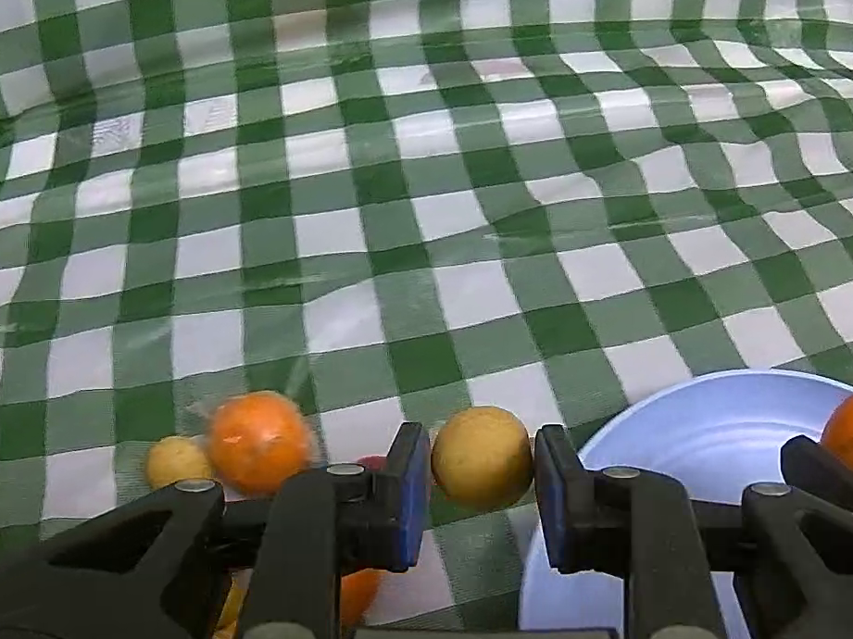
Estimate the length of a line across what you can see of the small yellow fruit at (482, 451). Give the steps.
Real span ≈ 2.3 cm
Endpoints: (482, 406), (482, 511)
Apparent span = 511 − 406 = 105 px
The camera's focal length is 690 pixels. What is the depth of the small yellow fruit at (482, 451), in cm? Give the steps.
Depth = focal length × real span ÷ apparent span = 690 × 2.3 ÷ 105 = 15.1 cm
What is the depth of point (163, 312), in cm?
28.8
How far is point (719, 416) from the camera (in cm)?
26.0
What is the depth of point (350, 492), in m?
0.100
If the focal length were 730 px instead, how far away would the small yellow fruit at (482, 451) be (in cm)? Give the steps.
Depth = focal length × real span ÷ apparent span = 730 × 2.3 ÷ 105 = 16.0 cm
